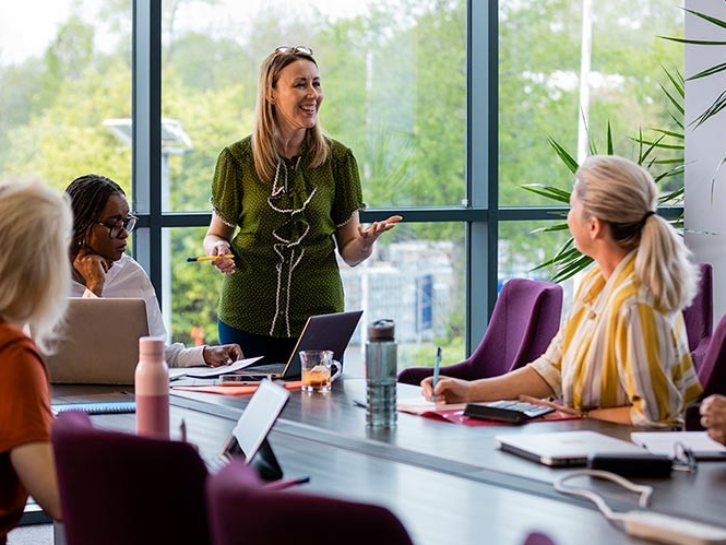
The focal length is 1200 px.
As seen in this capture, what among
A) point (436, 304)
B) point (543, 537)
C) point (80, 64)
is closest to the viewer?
point (543, 537)

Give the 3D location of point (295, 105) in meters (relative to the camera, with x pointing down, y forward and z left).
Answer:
(-0.61, 4.38, 0.25)

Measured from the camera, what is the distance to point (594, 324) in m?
3.19

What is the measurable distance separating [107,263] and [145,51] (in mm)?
1799

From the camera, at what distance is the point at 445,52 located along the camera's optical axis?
6.26 metres

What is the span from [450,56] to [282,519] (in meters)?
5.08

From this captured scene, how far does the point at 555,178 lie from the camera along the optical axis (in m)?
6.45

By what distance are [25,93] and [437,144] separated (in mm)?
2118

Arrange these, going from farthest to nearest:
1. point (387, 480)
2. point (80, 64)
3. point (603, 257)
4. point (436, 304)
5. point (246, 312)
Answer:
point (436, 304) > point (80, 64) > point (246, 312) > point (603, 257) > point (387, 480)

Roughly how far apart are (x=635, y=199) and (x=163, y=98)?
114 inches

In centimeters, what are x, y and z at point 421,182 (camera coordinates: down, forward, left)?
(-46, 620, -30)

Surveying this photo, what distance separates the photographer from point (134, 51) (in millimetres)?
5465

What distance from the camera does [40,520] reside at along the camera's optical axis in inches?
199

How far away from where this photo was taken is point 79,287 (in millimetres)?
3846

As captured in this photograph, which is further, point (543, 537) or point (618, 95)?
point (618, 95)

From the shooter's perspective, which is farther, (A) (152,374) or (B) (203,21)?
(B) (203,21)

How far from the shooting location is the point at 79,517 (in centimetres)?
190

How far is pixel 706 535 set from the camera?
1.85 metres

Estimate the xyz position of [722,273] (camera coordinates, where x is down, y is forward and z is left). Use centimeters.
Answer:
(1, 536, -159)

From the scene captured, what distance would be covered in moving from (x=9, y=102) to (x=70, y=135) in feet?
0.99

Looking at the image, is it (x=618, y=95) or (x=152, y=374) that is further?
(x=618, y=95)

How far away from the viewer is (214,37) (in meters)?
5.66

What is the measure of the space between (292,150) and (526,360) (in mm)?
1194
